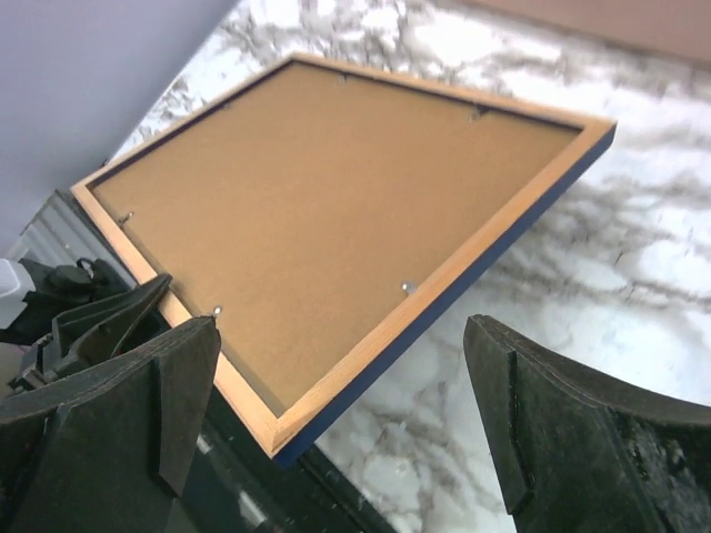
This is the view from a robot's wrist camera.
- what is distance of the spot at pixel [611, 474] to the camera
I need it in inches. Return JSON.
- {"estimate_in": 2.6}
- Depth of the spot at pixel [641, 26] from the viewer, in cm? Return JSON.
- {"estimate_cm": 41.1}
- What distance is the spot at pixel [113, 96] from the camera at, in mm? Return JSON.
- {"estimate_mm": 692}
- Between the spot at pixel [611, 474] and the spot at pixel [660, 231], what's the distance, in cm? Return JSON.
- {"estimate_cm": 40.0}
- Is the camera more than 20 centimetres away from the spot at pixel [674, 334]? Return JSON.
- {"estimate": true}
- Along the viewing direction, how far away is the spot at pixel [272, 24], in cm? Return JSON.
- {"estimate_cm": 65.5}
